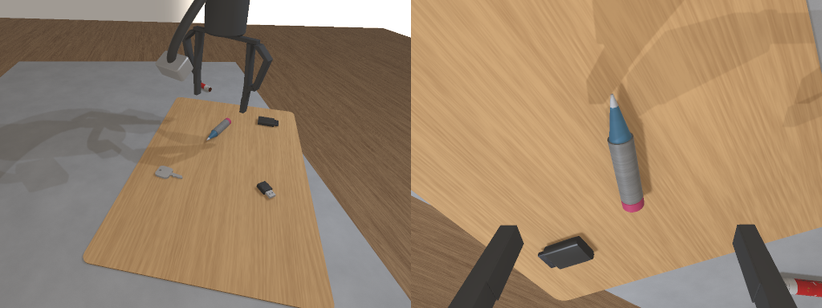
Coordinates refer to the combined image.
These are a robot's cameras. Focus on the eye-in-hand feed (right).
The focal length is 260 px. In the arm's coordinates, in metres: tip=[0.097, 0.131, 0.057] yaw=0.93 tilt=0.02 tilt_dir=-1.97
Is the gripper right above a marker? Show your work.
Marker: pixel (624, 159)
Going straight down, the gripper lands at: (632, 164)
Error right in the picture ~ -0.005 m
Error up in the picture ~ 0.005 m
Picture right, in the arm's axes = (cos(yaw), sin(yaw)) = (cos(0.93), sin(0.93)) = (0.598, 0.802)
Picture up, in the arm's axes = (-sin(yaw), cos(yaw)) = (-0.802, 0.598)
Move = error right * picture right + error up * picture up = -0.005 * (0.598, 0.802) + 0.005 * (-0.802, 0.598) = (-0.007, -0.001) m
Goal = tip + move = (0.097, 0.131) + (-0.007, -0.001) = (0.090, 0.130) m
Length of the move = sqrt((-0.007)**2 + (-0.001)**2) = 0.007 m
Lined up (within 0.02 m)? 0.007 < 0.02, so yes
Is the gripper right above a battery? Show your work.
Battery: pixel (806, 287)
Going straight down, the gripper lands at: (632, 164)
Error right in the picture ~ 0.162 m
Error up in the picture ~ -0.152 m
Picture right, in the arm's axes = (cos(yaw), sin(yaw)) = (cos(0.93), sin(0.93)) = (0.598, 0.802)
Picture up, in the arm's axes = (-sin(yaw), cos(yaw)) = (-0.802, 0.598)
Move = error right * picture right + error up * picture up = 0.162 * (0.598, 0.802) + (-0.152) * (-0.802, 0.598) = (0.219, 0.039) m
Goal = tip + move = (0.097, 0.131) + (0.219, 0.039) = (0.316, 0.170) m
Length of the move = sqrt(0.219**2 + 0.039**2) = 0.222 m
Lined up (within 0.02 m)? 0.222 >= 0.02, so no
